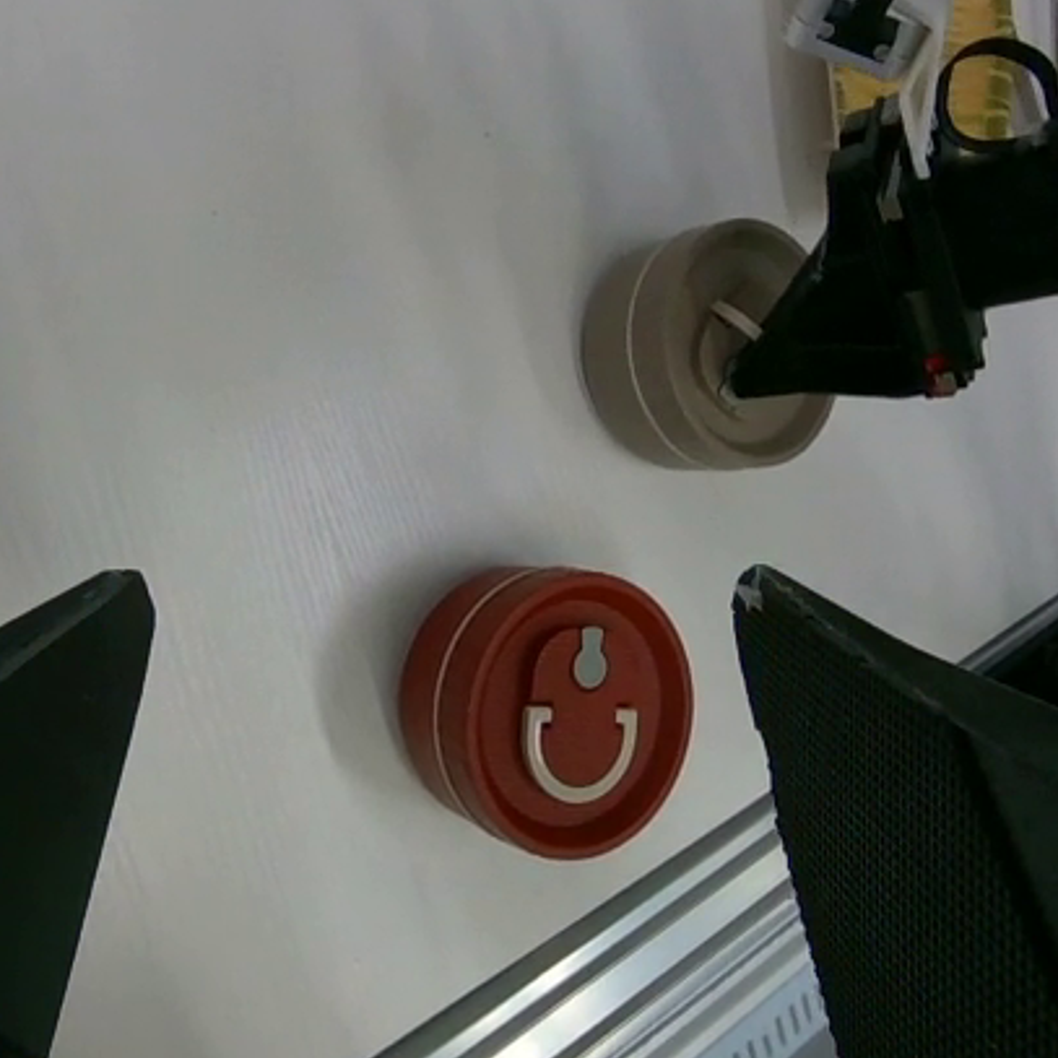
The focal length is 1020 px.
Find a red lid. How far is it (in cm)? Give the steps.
Position in the image: (549, 677)
Opposite edges: (401, 713), (690, 713)
Size in pixels = 690 - 401 = 289 px
Actual size ~ 12.4 cm
Depth = focal length * actual size / size in pixels = 1020 * 12.4 / 289 = 43.8 cm
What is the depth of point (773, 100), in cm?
56.3
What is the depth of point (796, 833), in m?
0.12
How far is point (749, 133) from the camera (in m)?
0.55
